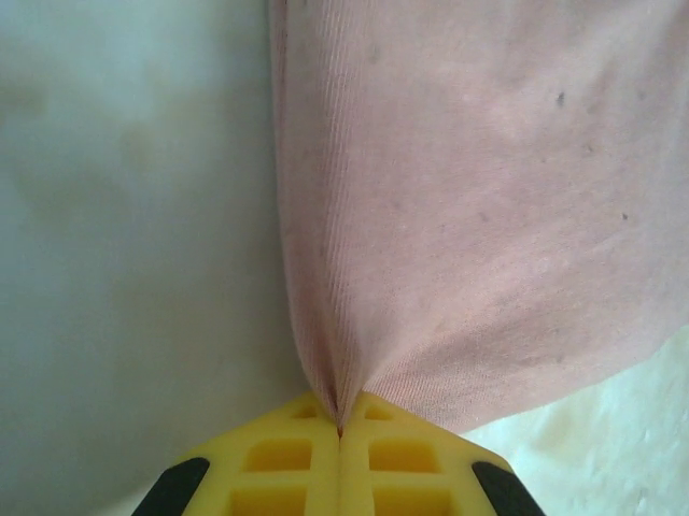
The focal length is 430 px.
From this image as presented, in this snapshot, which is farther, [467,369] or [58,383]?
[467,369]

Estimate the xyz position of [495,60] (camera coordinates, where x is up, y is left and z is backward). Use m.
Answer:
(0.054, -0.043, -0.113)

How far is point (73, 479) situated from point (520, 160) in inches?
5.31

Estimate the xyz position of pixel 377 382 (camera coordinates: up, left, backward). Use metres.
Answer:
(-0.031, -0.010, -0.111)

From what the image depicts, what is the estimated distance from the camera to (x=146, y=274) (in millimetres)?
80

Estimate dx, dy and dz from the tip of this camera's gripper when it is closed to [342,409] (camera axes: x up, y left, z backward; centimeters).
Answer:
(0.6, 0.0, 1.2)

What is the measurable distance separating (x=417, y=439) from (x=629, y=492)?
226mm

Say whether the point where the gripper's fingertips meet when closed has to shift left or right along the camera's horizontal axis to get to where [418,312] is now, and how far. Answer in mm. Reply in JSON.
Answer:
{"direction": "right", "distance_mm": 21}

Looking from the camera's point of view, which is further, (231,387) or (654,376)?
(654,376)

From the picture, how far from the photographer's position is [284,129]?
8.8cm

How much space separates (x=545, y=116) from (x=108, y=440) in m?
0.141

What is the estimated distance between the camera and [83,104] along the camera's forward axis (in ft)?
0.232

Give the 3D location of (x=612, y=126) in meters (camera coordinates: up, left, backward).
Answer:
(0.047, -0.095, -0.145)

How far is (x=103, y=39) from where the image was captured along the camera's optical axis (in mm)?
71

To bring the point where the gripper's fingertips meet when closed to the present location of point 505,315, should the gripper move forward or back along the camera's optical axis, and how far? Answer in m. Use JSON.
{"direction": "forward", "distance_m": 0.040}

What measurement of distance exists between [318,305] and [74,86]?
60mm

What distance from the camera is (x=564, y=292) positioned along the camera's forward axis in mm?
147

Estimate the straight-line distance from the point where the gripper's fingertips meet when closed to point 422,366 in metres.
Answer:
0.035

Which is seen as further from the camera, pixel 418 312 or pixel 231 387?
pixel 418 312

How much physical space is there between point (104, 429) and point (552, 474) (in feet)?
0.574

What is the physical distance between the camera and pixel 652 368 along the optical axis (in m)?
0.212

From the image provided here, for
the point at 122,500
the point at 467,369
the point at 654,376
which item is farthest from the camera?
the point at 654,376

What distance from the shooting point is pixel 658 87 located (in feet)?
0.505

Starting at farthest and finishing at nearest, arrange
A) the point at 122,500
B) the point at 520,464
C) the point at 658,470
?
the point at 658,470 > the point at 520,464 > the point at 122,500

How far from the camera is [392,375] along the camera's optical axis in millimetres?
114

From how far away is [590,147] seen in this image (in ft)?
0.464

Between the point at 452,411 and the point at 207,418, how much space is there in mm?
73
